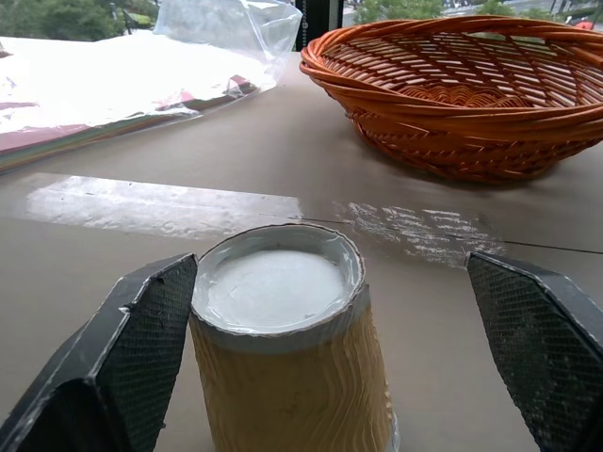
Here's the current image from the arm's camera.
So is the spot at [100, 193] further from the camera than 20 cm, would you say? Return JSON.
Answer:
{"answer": true}
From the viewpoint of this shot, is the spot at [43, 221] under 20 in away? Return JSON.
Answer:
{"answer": true}
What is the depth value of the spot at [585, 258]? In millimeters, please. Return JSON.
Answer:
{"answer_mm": 201}
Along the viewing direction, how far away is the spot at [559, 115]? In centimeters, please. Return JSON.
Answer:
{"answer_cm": 18.2}
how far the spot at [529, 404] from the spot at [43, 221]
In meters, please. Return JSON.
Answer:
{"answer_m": 0.273}
